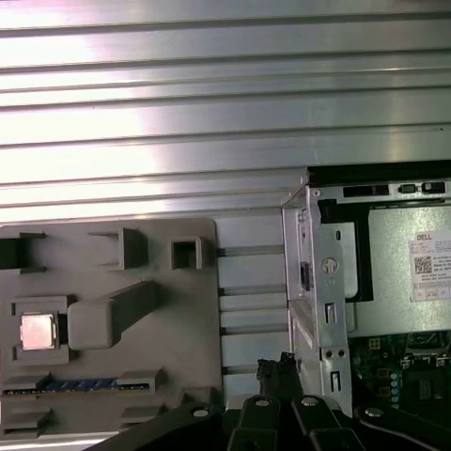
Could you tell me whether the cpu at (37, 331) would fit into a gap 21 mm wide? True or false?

False

